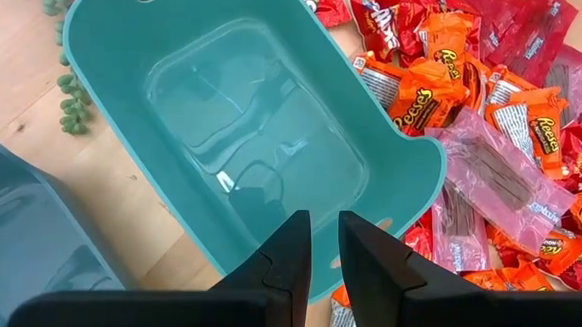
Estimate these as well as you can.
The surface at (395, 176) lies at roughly 0.224 m from the camera.
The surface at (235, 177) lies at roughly 0.245 m from the camera.
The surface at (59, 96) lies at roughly 0.239 m from the camera.
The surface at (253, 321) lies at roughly 0.034 m from the camera.
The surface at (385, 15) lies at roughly 0.265 m from the camera.
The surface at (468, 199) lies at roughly 0.242 m from the camera.
